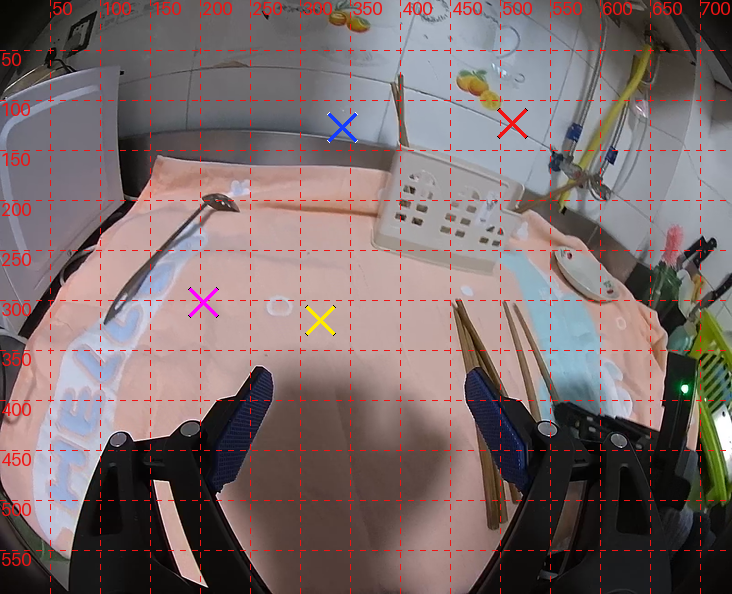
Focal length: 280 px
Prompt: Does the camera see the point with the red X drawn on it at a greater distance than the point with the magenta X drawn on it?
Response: Yes.

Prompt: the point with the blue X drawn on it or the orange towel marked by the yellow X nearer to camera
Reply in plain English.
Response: Of the point with the blue X drawn on it and the orange towel marked by the yellow X, the one in front from the camera's view is the orange towel marked by the yellow X.

